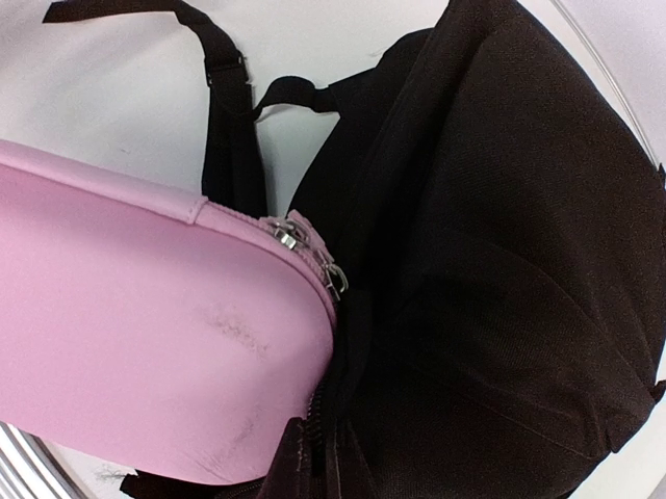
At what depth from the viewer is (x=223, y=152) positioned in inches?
9.52

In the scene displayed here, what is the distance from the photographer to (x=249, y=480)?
0.332 ft

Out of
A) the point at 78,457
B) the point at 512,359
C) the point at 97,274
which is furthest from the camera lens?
the point at 78,457

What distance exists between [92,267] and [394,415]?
120 mm

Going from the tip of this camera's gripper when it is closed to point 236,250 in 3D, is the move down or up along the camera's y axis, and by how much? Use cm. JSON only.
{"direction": "up", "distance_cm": 5.1}

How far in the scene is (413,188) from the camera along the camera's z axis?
141 mm

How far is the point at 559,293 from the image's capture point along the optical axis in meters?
0.138

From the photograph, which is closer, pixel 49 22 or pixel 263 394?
pixel 263 394

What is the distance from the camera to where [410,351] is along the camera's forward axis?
14.2 cm

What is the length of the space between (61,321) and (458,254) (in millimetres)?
141

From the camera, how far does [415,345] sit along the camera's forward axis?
14.3 centimetres

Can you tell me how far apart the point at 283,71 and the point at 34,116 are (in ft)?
0.725

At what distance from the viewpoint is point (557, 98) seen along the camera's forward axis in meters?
0.151

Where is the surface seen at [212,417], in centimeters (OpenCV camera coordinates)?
(-3.3, 4.9, 9.5)

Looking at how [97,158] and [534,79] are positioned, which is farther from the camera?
[97,158]

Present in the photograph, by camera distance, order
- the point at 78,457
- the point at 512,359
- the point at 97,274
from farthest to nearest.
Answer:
the point at 78,457
the point at 512,359
the point at 97,274

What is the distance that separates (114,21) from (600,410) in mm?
462

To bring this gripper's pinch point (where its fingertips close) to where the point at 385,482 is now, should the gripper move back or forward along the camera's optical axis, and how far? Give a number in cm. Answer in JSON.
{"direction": "forward", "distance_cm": 3.5}

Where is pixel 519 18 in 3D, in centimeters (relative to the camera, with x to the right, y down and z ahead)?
(10.8, -12.9, 15.0)

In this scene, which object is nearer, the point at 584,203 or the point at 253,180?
the point at 584,203

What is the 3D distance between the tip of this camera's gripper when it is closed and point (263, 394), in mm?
22

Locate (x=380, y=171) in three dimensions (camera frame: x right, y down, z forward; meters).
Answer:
(0.021, -0.030, 0.132)

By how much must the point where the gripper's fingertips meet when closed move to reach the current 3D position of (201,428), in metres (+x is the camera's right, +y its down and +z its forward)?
(-0.040, 0.003, 0.001)

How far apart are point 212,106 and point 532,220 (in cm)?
22.3

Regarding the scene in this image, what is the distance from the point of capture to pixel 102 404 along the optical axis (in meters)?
0.088

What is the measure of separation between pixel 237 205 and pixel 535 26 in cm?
22.3

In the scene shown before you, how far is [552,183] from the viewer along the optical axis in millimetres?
143
